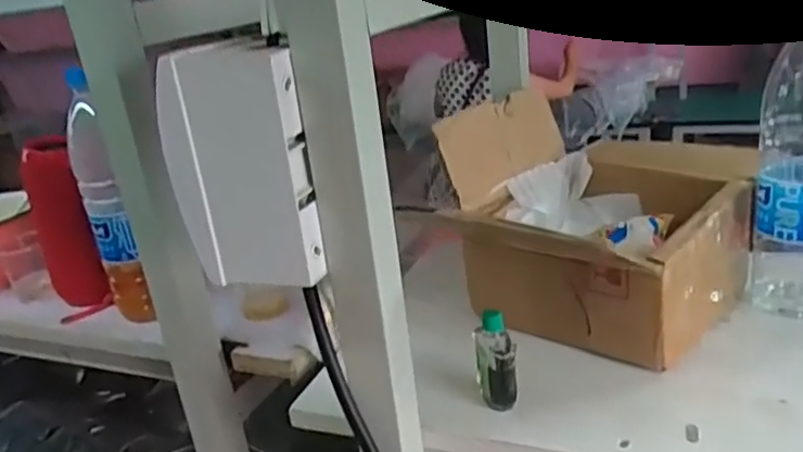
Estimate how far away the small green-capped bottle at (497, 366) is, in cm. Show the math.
Edges: (491, 309), (501, 411)
True size ≈ 6.6 cm
Apparent size = √((501 − 491)² + (411 − 309)²) = 102 px
Focal length ≈ 690 px
Distance from the camera = focal length × true size ÷ apparent size = 690 × 6.6 ÷ 102 = 44.6 cm
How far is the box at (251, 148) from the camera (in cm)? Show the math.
Edges: (215, 42), (258, 284)
True size ≈ 13.5 cm
Apparent size = √((258 − 215)² + (284 − 42)²) = 246 px
Distance from the camera = focal length × true size ÷ apparent size = 690 × 13.5 ÷ 246 = 37.9 cm
